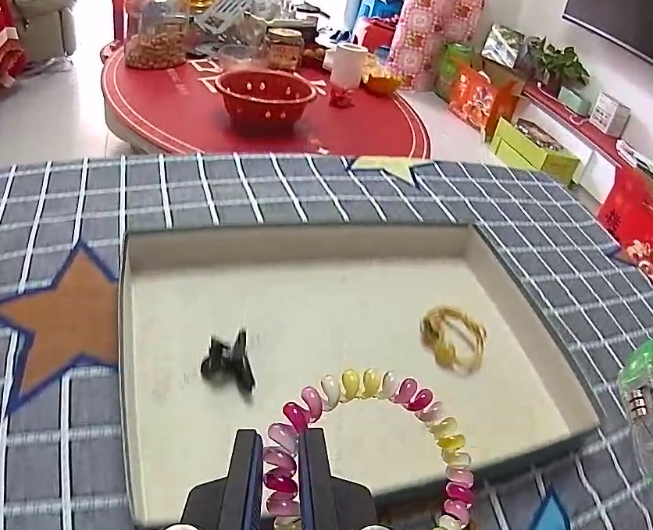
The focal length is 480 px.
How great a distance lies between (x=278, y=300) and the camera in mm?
337

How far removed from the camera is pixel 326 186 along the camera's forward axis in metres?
0.48

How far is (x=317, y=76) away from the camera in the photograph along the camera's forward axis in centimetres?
113.5

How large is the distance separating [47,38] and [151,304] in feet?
7.59

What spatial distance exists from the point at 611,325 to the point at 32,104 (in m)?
2.23

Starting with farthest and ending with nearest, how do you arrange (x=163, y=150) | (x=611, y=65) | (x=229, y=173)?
(x=611, y=65) → (x=163, y=150) → (x=229, y=173)

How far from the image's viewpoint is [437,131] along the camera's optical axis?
217.7cm

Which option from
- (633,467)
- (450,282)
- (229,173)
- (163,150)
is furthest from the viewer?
(163,150)

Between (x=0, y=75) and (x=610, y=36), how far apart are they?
276.2 cm

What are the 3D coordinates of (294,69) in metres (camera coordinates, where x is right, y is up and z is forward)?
(-0.070, 0.491, 1.139)

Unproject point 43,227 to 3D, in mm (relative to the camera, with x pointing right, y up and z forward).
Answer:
(-238, 38, 358)

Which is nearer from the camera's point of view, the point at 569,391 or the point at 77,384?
the point at 77,384

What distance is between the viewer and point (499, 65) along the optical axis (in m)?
2.37

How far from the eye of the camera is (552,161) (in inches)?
73.73

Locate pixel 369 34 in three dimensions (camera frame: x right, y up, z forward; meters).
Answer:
(0.277, 1.368, 2.624)

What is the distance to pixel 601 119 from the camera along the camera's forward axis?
6.338 ft

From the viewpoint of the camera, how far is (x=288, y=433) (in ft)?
0.41

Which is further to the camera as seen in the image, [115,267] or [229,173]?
[229,173]

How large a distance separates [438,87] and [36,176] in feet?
8.39

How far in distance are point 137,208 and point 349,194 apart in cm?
20.3

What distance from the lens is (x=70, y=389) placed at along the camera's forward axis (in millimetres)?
251

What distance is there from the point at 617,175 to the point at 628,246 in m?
0.26

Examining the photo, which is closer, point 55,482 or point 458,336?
point 55,482
